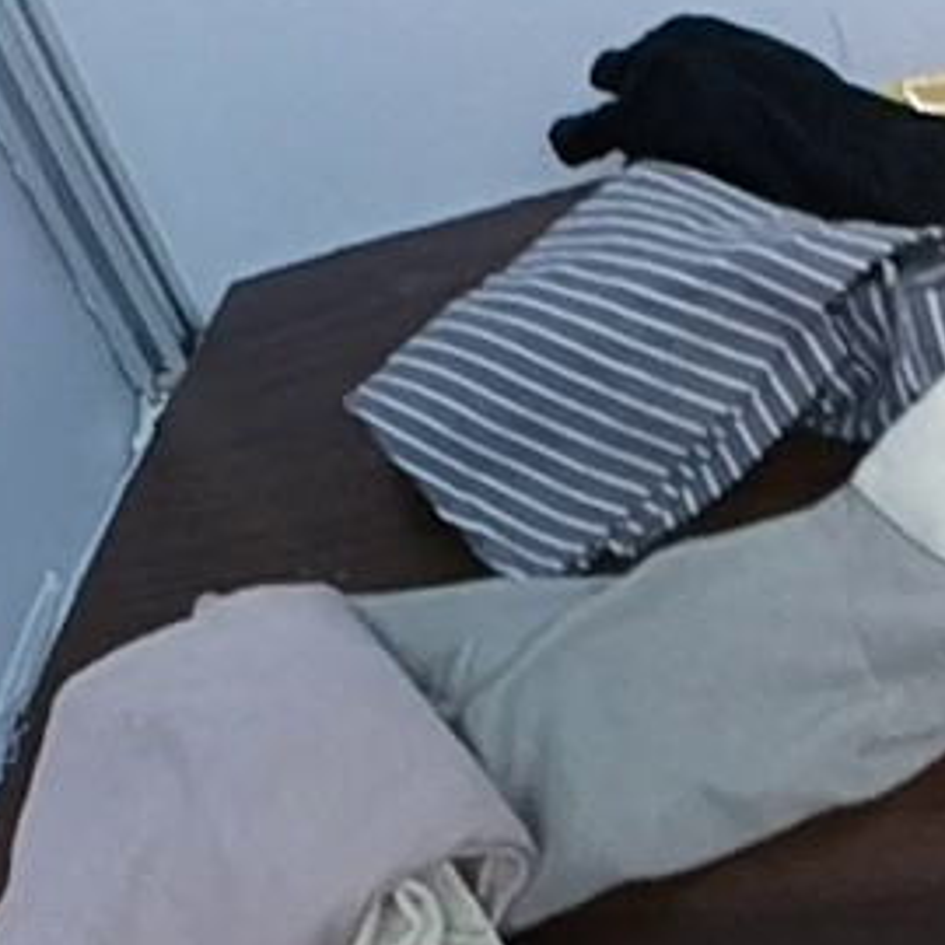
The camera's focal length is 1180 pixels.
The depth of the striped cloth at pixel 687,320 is 28.0 cm.
